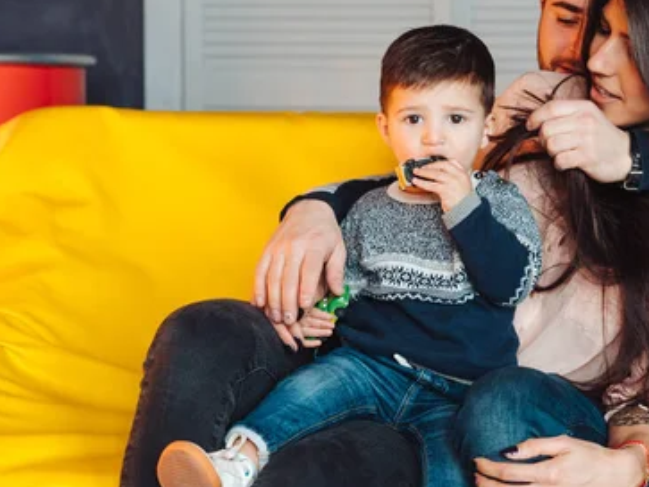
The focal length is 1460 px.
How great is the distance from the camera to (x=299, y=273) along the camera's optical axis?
1637mm

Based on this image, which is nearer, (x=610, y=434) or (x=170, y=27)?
(x=610, y=434)

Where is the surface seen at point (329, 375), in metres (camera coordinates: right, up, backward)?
(0.01, -0.15, -1.63)

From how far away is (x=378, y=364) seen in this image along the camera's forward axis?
1.67 meters

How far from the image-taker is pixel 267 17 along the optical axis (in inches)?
136

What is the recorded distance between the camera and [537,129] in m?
1.75

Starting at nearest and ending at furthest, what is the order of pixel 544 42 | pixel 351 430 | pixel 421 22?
pixel 351 430, pixel 544 42, pixel 421 22

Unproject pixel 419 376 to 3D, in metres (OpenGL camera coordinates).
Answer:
(0.11, -0.15, -1.66)

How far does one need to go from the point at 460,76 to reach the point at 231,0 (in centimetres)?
192

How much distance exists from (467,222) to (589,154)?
0.52 feet

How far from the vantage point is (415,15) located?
134 inches

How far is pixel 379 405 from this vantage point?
1.65 m

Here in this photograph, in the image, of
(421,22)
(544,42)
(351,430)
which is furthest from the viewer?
(421,22)

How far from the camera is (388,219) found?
171 cm

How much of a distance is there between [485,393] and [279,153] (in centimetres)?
91

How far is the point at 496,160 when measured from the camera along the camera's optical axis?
183 cm

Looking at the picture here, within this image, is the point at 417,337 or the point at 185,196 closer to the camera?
the point at 417,337

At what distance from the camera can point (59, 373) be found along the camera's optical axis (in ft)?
6.83

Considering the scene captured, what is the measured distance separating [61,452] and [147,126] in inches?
28.4

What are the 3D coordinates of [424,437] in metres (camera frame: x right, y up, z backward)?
(0.11, -0.21, -1.59)

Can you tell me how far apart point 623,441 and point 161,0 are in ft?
7.10

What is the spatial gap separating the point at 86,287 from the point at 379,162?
0.50m
